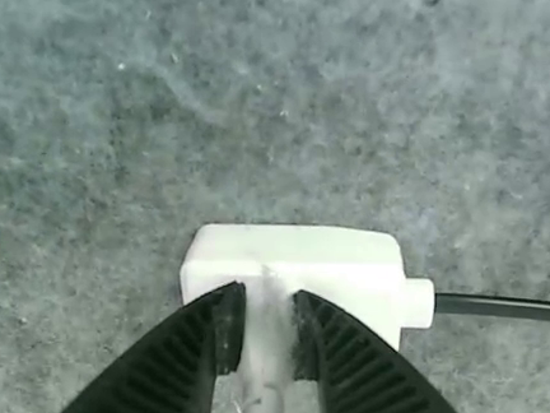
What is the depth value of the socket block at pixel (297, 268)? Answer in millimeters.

120 mm

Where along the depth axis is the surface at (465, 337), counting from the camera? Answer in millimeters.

131 mm

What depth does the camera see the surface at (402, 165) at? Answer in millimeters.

113 mm

